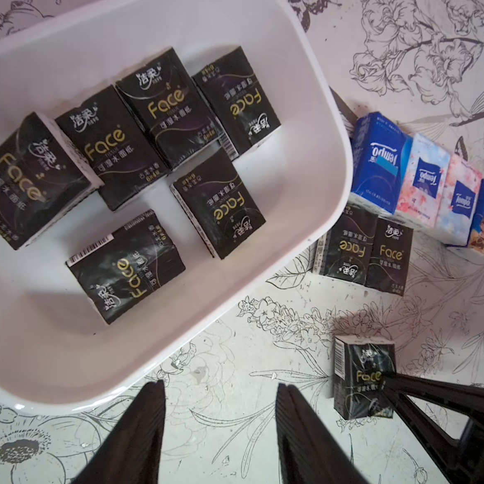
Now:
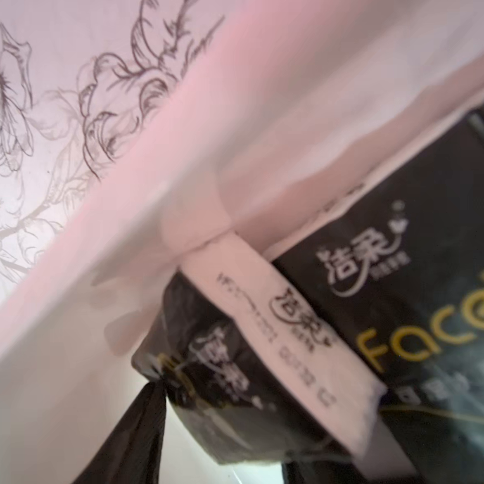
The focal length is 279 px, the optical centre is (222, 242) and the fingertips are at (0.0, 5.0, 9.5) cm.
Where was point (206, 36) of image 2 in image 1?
[21, 28]
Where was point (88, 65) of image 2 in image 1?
out of view
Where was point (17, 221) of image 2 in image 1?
out of view
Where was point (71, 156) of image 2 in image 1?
out of view
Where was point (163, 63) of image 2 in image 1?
out of view
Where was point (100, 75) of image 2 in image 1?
out of view
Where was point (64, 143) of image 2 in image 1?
out of view
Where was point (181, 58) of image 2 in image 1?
[4, 31]
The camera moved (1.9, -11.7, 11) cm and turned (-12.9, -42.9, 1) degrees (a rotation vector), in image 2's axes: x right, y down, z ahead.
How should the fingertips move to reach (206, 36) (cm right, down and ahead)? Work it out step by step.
In image 1: (21, 28)
Lens distortion: small, but non-square pixels can throw off triangulation
Depth ≈ 8.3 cm
Right of the camera ≈ -0.5 cm
Down from the camera ≈ -5.7 cm
Offset = (right, down, depth) - fingertips = (-0.5, -5.7, 8.3) - (0.0, 5.0, 9.5) = (-0.5, -10.7, -1.2) cm
Between the fingers? no
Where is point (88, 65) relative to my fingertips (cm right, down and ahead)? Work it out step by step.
In image 1: out of view, so can't triangulate
Depth ≈ 10.2 cm
Right of the camera ≈ -4.9 cm
Down from the camera ≈ -6.0 cm
Offset = (right, down, depth) - fingertips = (-4.9, -6.0, 10.2) - (0.0, 5.0, 9.5) = (-4.9, -11.0, 0.7) cm
Between the fingers? no
